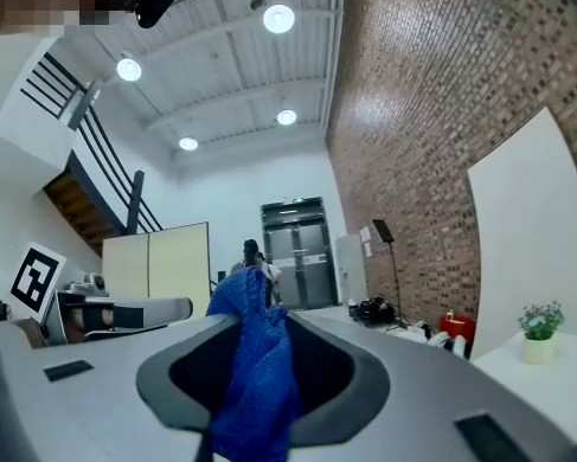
estimated 3D distance, pixel <361, 243> to pixel <124, 269> ... 15.2 ft
pixel <265, 122>-pixel <124, 269> closer to camera ... pixel <124, 269>
depth at pixel <197, 79> ... 11.3 ft
pixel <311, 185> observed depth ... 18.4 ft
distance from camera to pixel <361, 243> ... 13.8 ft
range pixel <311, 185> to pixel <411, 275> ... 13.1 ft
depth of pixel <363, 85> ... 8.6 ft
